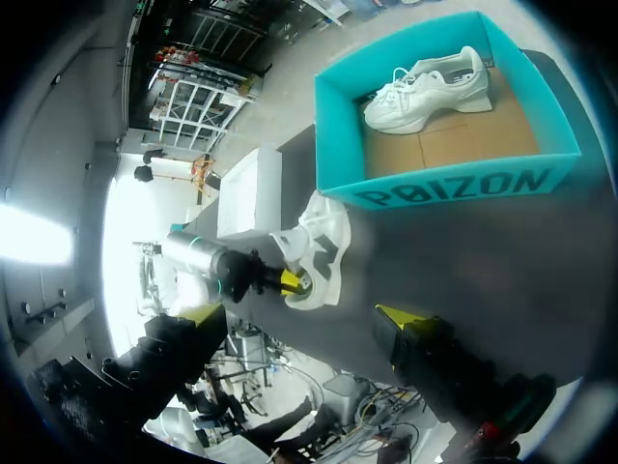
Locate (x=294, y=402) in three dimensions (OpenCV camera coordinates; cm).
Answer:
(-9.5, 190.0, 171.0)

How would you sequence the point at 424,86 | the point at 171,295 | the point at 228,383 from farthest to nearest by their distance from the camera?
the point at 171,295, the point at 228,383, the point at 424,86

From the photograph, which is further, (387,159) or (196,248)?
(196,248)

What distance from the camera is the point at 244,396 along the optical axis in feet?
7.901

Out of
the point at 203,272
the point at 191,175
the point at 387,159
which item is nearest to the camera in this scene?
the point at 387,159

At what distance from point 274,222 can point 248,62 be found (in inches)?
167.21

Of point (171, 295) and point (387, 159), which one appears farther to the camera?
point (171, 295)

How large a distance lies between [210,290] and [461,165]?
541 millimetres

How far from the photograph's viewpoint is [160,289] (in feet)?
11.272

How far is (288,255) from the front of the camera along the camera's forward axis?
0.399 m

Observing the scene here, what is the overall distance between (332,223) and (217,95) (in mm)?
4091

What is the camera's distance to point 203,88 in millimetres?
2837

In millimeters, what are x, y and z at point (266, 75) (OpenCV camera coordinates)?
(-609, -2697, 2698)

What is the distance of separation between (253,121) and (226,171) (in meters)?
1.106

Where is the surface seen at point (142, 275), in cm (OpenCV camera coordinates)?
(-135.1, 35.2, 130.6)

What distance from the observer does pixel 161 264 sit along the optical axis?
3.542m

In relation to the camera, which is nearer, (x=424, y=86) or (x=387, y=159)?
(x=424, y=86)

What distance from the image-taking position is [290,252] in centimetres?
40.0

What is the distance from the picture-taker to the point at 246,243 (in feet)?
2.814

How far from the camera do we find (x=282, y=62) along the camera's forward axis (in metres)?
2.353

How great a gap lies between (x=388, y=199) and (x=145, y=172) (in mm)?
4982

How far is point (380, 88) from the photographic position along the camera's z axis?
0.364m

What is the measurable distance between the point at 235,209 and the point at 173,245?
0.410m
